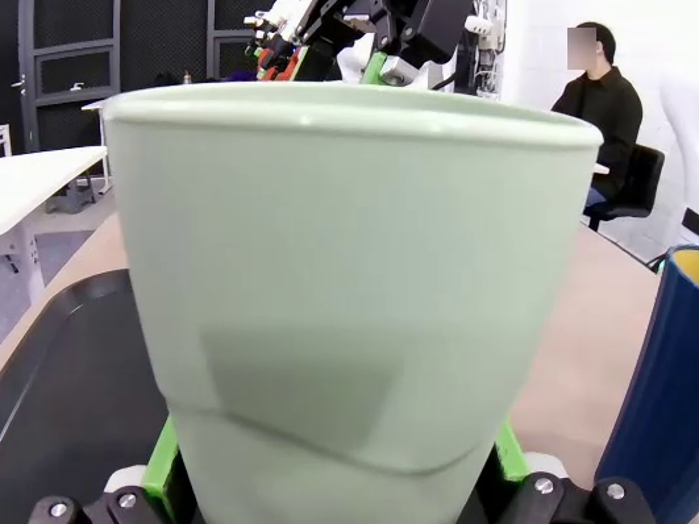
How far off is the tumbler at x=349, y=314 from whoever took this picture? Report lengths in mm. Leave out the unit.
59
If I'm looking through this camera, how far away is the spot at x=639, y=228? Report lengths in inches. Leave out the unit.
112.9
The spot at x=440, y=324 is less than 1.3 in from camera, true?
No.
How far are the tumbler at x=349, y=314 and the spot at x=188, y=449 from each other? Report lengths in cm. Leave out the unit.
4.9
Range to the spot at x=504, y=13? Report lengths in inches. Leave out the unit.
157.6
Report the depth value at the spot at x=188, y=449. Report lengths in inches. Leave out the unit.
3.3
